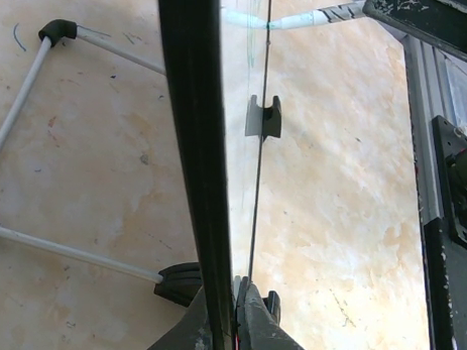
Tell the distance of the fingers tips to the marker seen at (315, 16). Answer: About 221 mm straight-line.
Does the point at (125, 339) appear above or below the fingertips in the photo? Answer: The point at (125, 339) appears below the fingertips in the photo.
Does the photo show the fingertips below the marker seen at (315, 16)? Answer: Yes.
